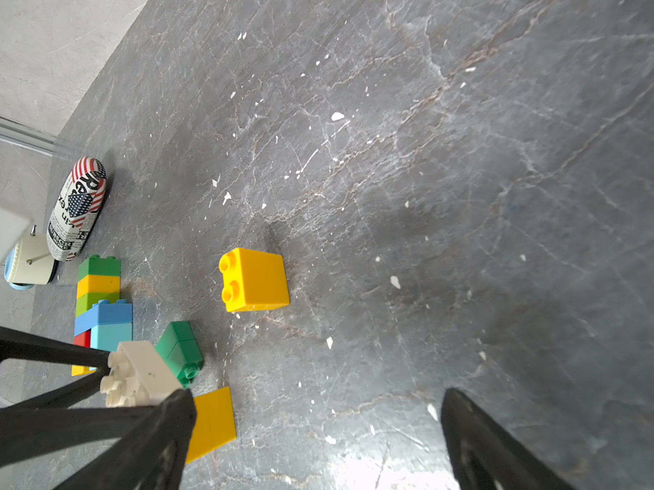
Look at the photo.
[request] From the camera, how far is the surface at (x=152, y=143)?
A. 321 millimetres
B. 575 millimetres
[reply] A. 321 millimetres
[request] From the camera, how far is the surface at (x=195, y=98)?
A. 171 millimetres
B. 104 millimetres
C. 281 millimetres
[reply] C. 281 millimetres
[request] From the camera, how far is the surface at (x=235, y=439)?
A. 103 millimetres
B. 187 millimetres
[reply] B. 187 millimetres
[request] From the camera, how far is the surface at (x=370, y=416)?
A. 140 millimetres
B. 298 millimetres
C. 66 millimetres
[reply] A. 140 millimetres
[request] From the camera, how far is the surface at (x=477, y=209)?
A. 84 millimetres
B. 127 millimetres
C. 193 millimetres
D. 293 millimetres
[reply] B. 127 millimetres
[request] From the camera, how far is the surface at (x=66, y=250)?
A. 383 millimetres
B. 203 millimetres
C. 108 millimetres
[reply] A. 383 millimetres
